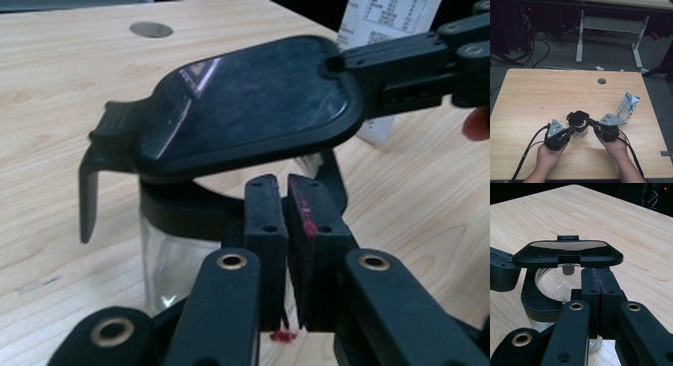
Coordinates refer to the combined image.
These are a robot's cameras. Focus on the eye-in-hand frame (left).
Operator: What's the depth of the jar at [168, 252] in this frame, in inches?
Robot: ~5 in
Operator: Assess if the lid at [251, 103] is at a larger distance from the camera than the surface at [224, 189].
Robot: no
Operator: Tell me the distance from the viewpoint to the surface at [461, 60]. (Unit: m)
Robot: ~0.12 m
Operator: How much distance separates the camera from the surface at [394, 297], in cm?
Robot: ~6 cm
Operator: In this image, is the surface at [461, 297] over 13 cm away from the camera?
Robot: yes
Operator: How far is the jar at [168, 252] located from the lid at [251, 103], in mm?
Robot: ~63 mm
